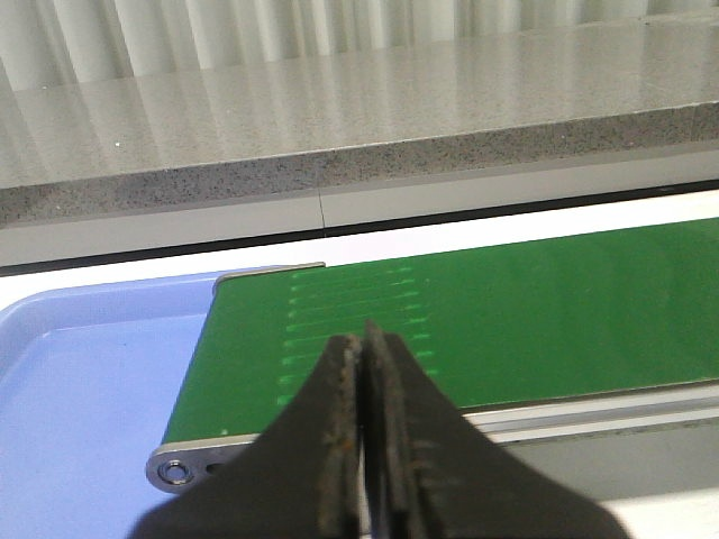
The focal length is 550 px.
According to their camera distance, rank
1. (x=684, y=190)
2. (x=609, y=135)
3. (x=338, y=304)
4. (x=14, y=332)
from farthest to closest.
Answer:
1. (x=684, y=190)
2. (x=609, y=135)
3. (x=14, y=332)
4. (x=338, y=304)

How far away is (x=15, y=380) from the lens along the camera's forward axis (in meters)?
0.422

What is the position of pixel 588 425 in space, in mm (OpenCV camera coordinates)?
(105, 84, 257)

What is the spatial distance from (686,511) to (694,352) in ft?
0.266

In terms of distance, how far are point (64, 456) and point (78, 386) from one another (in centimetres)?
6.9

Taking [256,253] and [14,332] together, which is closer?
[14,332]

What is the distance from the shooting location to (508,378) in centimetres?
26.7

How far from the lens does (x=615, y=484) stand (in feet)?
0.915

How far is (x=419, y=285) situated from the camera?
0.351 metres

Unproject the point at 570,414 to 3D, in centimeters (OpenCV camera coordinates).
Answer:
(9.6, 7.8, 25.3)

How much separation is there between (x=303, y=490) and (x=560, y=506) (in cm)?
2.9

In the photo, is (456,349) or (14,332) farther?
(14,332)

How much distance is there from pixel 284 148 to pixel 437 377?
0.347 metres

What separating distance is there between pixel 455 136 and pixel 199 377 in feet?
1.142

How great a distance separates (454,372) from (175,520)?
230mm

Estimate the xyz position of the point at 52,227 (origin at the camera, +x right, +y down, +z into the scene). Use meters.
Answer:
(-0.316, -0.018, 0.570)

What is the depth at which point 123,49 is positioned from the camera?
992 mm

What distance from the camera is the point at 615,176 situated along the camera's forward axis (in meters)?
0.576

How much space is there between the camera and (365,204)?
57.6 centimetres

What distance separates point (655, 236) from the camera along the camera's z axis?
14.58 inches

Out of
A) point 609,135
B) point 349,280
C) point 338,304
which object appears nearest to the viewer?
point 338,304

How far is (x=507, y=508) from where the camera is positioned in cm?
6.1

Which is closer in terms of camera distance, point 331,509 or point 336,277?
point 331,509
